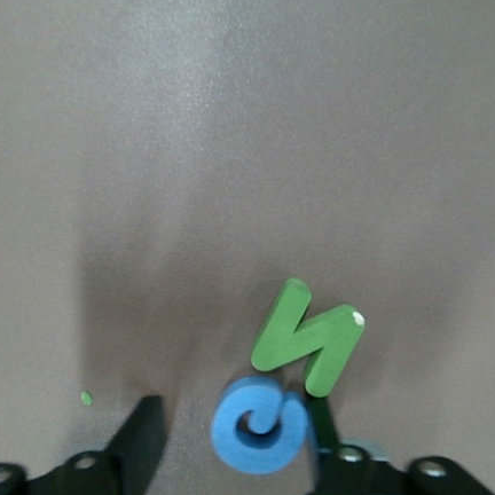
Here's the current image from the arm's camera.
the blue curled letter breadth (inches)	1.2
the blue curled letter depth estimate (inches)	5.6
